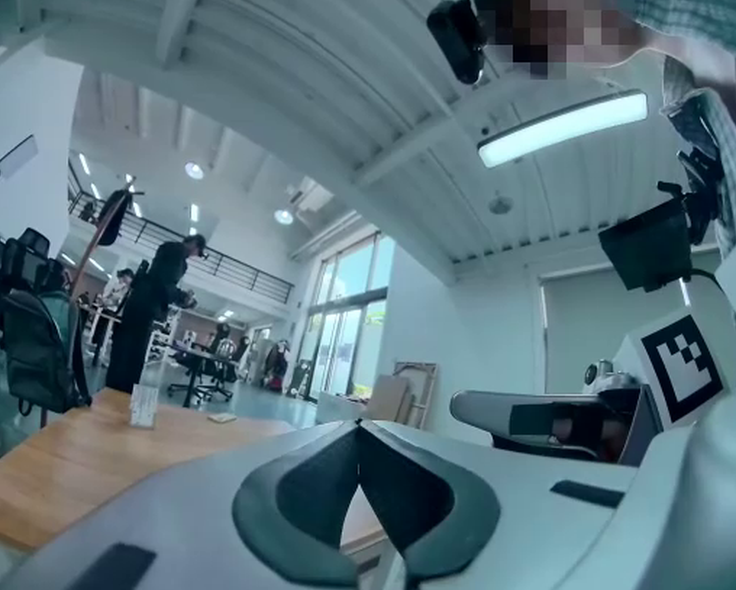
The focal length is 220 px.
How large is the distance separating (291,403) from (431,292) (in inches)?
139.81

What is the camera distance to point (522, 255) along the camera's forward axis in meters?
2.52

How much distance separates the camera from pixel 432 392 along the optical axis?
2683mm

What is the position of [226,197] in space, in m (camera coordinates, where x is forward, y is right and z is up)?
(5.404, -4.018, 2.886)

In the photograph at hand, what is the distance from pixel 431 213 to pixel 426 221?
0.450ft

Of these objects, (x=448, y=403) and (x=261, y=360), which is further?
(x=261, y=360)

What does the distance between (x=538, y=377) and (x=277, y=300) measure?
256.56 inches

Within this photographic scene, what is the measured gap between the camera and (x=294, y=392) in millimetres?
5095

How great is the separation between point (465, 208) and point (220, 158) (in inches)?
238.51

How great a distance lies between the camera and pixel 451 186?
6.350 ft

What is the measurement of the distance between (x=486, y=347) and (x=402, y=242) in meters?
1.64

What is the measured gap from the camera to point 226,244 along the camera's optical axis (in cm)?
556.7

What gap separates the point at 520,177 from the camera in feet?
5.54

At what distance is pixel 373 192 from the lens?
2055 millimetres

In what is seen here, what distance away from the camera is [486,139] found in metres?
1.23

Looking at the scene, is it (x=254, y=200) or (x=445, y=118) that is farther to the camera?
(x=254, y=200)

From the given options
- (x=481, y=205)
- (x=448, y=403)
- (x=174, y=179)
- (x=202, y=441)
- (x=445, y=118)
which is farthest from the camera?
(x=174, y=179)

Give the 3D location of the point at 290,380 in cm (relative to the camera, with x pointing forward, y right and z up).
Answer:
(539.6, -206.6, -229.0)

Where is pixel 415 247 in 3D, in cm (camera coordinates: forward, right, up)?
(256.2, 55.6, 56.6)

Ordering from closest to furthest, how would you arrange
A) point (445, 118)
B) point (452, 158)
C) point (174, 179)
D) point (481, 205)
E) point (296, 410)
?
point (445, 118)
point (452, 158)
point (481, 205)
point (296, 410)
point (174, 179)

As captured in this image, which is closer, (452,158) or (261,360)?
(452,158)

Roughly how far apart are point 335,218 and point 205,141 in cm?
404.8

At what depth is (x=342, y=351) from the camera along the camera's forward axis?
15.854 ft
